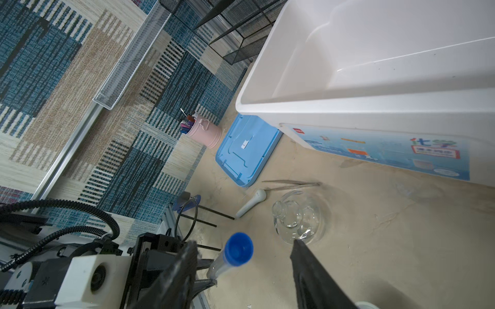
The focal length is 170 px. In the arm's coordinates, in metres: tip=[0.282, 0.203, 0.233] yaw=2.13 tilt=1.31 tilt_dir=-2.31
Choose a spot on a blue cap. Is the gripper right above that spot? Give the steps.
Blue cap: pixel (238, 252)
Going straight down, the gripper lands at: (245, 252)
Error right in the picture ~ -0.004 m
Error up in the picture ~ 0.001 m
Picture right, in the arm's axes = (cos(yaw), sin(yaw)) = (cos(2.13), sin(2.13)) = (-0.531, 0.848)
Picture up, in the arm's axes = (-sin(yaw), cos(yaw)) = (-0.848, -0.531)
Move = error right * picture right + error up * picture up = -0.004 * (-0.531, 0.848) + 0.001 * (-0.848, -0.531) = (0.001, -0.004) m
Target = tip + move = (0.282, 0.203) + (0.001, -0.004) = (0.283, 0.199) m
Length of the move = sqrt(0.001**2 + (-0.004)**2) = 0.004 m
Lined up (within 0.02 m)? 0.004 < 0.02, so yes
